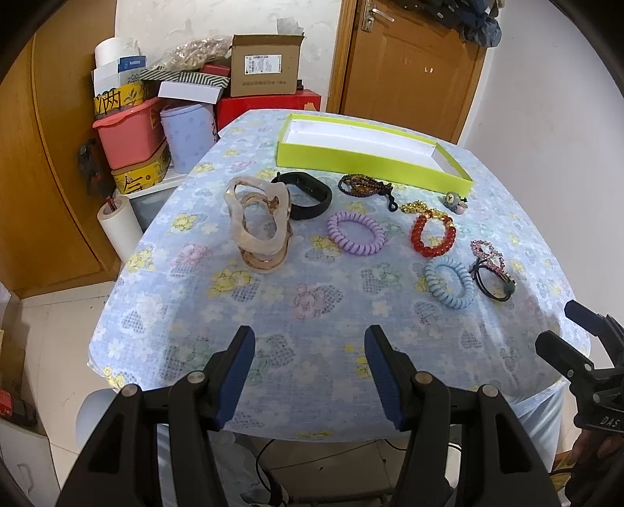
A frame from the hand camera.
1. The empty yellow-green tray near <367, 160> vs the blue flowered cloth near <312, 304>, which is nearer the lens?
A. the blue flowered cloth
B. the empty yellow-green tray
A.
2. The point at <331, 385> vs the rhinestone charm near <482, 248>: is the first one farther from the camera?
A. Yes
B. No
B.
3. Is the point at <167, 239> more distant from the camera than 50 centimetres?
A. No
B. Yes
A.
